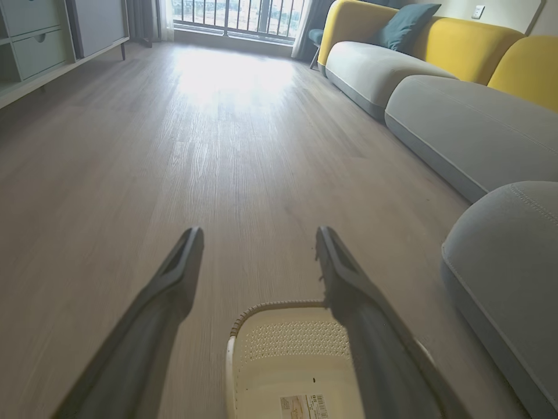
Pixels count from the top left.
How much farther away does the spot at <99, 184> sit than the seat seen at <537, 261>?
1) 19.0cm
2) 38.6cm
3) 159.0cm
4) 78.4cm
2) 38.6cm
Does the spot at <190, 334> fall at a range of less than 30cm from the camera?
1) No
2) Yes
1) No
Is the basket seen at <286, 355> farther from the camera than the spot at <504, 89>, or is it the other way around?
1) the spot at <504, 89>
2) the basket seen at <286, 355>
1) the spot at <504, 89>
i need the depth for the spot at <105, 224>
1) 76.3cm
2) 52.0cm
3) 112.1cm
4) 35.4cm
1) 76.3cm
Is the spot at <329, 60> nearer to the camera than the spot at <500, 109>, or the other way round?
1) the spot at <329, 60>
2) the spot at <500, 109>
2) the spot at <500, 109>
